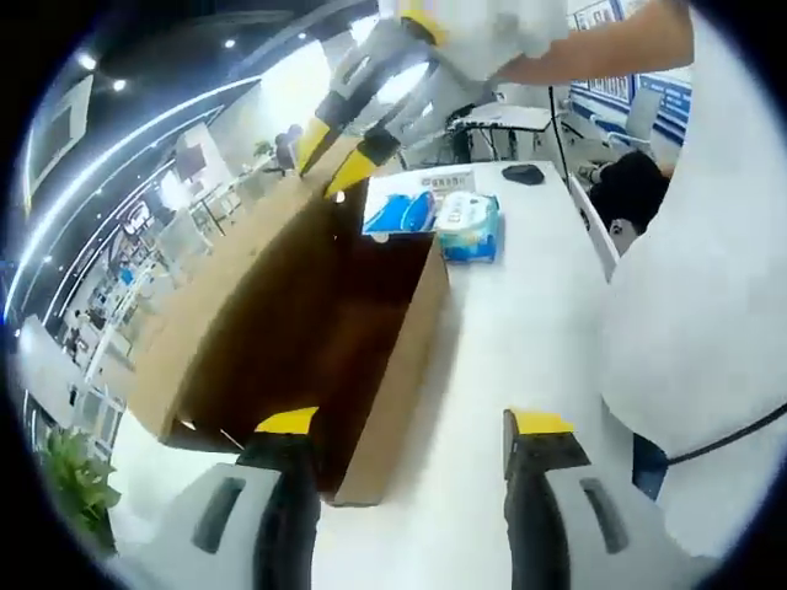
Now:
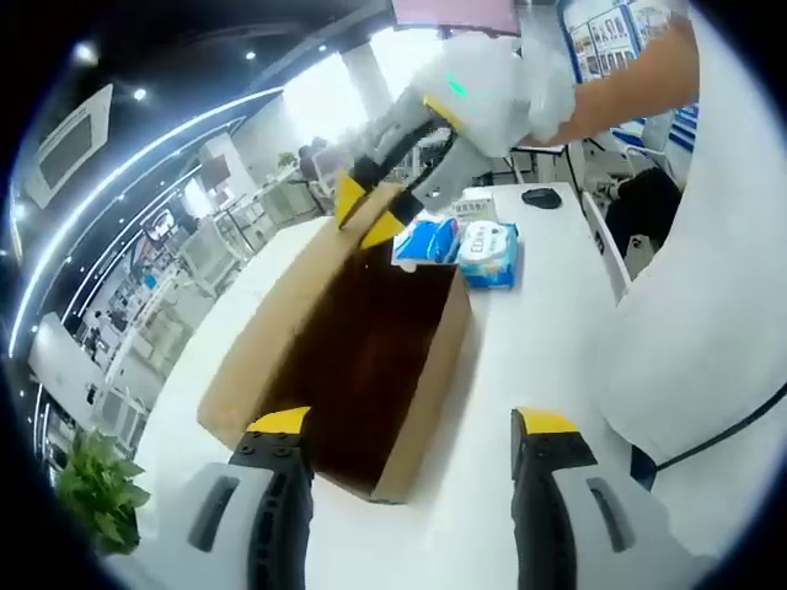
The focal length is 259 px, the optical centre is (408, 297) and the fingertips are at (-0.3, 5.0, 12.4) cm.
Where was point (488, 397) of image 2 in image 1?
[469, 381]
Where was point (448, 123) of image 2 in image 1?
[426, 39]
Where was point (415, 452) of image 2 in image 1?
[388, 442]
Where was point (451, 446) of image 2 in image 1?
[430, 433]
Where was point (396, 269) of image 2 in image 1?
[367, 240]
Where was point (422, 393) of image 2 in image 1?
[393, 376]
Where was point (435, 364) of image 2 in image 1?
[409, 342]
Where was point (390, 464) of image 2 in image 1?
[355, 459]
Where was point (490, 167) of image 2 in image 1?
[471, 98]
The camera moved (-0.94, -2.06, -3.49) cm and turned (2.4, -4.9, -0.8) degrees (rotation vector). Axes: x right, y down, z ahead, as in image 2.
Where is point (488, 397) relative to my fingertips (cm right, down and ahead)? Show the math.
Match in image 1: (469, 381)
Lens distortion: small
Without the rotation = (469, 381) rotated by (-2.4, 4.9, 0.8) degrees = (493, 396)
Parallax in x = 493 - 488 = 5 px, too small to triangulate
Estimated depth ≈ 29.0 cm
Right of the camera ≈ 9.9 cm
Down from the camera ≈ 12.3 cm
From the fingertips = (right, down, depth) - fingertips = (9.9, 12.3, 29.0) - (-0.3, 5.0, 12.4) = (10.2, 7.3, 16.6) cm
Would closing now pinch that exact spot? no
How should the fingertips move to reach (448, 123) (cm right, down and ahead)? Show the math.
Match in image 1: (426, 39)
Lens distortion: too large to triangulate
Estimated depth ≈ 15.7 cm
Right of the camera ≈ 2.9 cm
Down from the camera ≈ -12.7 cm
From the fingertips = (right, down, depth) - fingertips = (2.9, -12.7, 15.7) - (-0.3, 5.0, 12.4) = (3.2, -17.7, 3.3) cm
Would closing now pinch that exact spot? no
